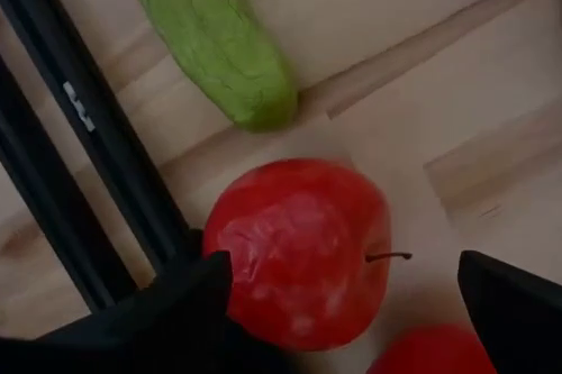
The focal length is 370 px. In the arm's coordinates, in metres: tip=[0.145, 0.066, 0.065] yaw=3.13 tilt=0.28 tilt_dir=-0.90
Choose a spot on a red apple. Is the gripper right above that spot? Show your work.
Red apple: at (297, 264)
Going straight down, the gripper lands at: (356, 251)
Offset right in the picture ~ -0.020 m
Offset up in the picture ~ -0.004 m
Picture right, in the arm's axes = (cos(yaw), sin(yaw)) = (cos(3.13), sin(3.13)) = (-1.000, 0.012)
Picture up, in the arm's axes = (-sin(yaw), cos(yaw)) = (-0.012, -1.000)
Move = offset right * picture right + offset up * picture up = -0.020 * (-1.000, 0.012) + (-0.004) * (-0.012, -1.000) = (0.020, 0.004) m
Goal = tip + move = (0.145, 0.066) + (0.020, 0.004) = (0.165, 0.070) m
Distance to move = sqrt(0.020**2 + 0.004**2) = 0.02040 m
Lined up (within 0.02 m)? 0.02040 >= 0.02, so no
